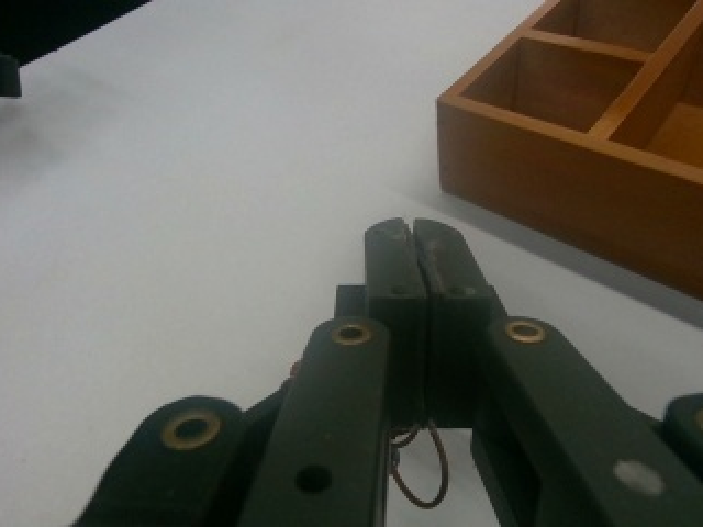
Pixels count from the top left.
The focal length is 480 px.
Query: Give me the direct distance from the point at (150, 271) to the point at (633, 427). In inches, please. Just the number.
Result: 8.8
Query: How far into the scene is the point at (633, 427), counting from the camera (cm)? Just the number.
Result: 5.3
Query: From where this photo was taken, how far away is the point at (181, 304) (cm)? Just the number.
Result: 21.8
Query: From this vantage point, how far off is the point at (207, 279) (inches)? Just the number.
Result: 8.8
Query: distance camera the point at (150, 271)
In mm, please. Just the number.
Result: 235
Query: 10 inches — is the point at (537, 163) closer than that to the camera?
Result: yes
